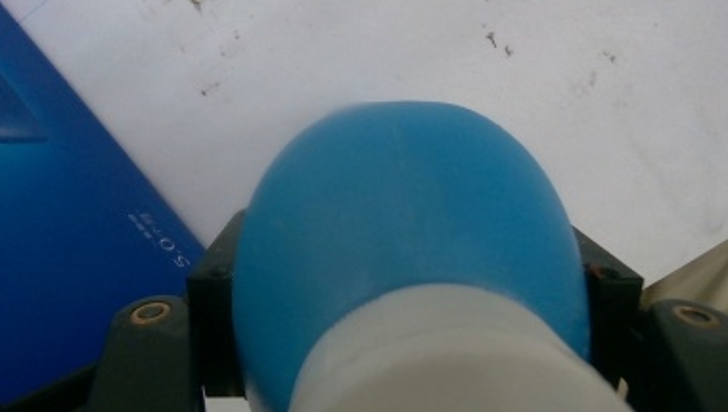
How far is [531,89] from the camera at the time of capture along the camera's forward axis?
214 millimetres

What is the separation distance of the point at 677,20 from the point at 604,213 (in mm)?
102

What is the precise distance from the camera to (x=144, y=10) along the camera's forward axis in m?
0.19

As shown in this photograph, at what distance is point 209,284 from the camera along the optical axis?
7.6cm

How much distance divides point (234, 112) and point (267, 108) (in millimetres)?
16

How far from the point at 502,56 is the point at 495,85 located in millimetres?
14

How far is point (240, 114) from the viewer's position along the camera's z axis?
207mm

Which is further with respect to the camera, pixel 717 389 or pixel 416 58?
pixel 416 58

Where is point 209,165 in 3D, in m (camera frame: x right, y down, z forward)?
(-0.079, -0.021, 0.211)

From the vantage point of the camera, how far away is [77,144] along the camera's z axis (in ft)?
0.58

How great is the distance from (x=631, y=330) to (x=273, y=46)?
185mm

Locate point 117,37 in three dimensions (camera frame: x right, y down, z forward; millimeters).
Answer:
(-119, -81, 196)

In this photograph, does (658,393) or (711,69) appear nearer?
(658,393)

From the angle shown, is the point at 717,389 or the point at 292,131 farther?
the point at 292,131

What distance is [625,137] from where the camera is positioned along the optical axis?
22.1 centimetres

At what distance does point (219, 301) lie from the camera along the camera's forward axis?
76 millimetres

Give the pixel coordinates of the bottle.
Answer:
(407, 213)

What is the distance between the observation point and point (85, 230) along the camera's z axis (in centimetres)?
15.1
